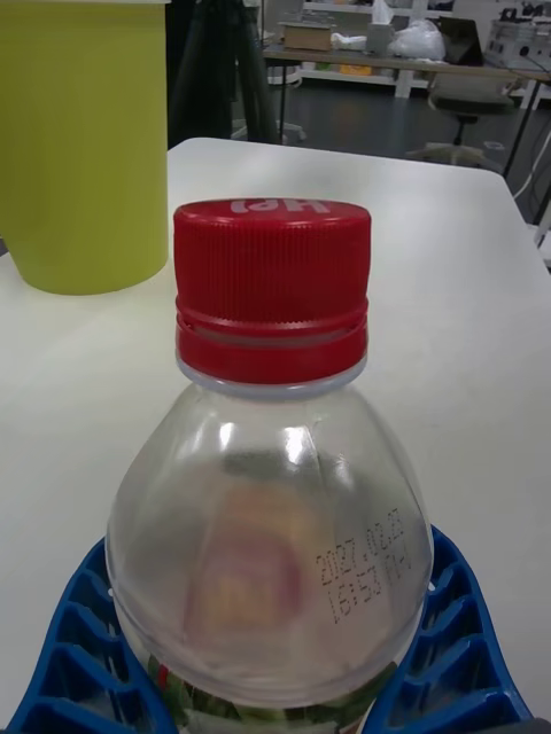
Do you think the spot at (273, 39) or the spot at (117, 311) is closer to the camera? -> Looks like the spot at (117, 311).
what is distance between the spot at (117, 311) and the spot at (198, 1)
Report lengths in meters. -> 1.23 m
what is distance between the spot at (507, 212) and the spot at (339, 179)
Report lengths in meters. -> roughly 0.27 m
